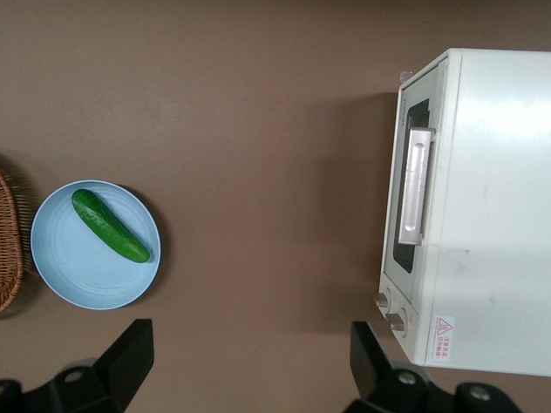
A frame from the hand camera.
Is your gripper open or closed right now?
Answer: Open
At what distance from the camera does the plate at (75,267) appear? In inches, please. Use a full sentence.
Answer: From the viewpoint of this photo, the plate at (75,267) is 23.4 in away.
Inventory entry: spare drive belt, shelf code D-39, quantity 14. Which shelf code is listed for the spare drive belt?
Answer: D-39
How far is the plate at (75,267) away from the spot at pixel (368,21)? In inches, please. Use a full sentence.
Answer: From the plate at (75,267) to the spot at pixel (368,21) it is 25.7 in.
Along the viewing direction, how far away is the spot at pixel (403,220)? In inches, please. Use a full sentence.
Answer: The distance between the lens and the spot at pixel (403,220) is 15.5 in.
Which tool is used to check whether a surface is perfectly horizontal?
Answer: A spirit level
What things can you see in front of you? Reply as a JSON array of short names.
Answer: ["blue plate", "green cucumber", "white toaster oven", "brown wicker basket", "black gripper fingers"]
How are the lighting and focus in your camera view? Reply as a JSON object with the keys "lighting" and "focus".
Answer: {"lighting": "somewhat dim, with soft shadows", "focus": "mostly sharp"}
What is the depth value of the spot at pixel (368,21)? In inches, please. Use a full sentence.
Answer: The spot at pixel (368,21) has a depth from the camera of 21.2 in.
